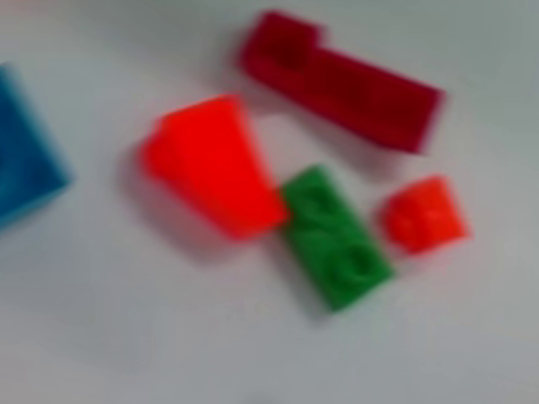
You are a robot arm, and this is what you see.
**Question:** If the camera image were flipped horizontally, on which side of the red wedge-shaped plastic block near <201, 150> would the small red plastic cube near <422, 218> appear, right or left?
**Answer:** Left

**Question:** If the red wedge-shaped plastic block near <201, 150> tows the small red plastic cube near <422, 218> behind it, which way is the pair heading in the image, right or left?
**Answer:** Left

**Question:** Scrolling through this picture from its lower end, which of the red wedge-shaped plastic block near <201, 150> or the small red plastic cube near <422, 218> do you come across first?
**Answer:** The small red plastic cube

